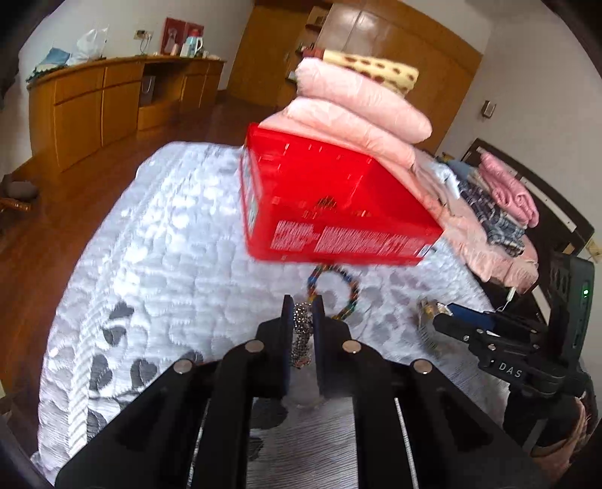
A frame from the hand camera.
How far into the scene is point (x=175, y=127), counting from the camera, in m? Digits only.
1.58

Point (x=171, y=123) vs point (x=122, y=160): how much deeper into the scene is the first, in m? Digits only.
0.59

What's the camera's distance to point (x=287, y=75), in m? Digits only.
2.97

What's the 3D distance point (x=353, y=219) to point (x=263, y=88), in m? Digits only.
3.99

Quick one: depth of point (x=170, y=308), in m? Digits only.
0.15

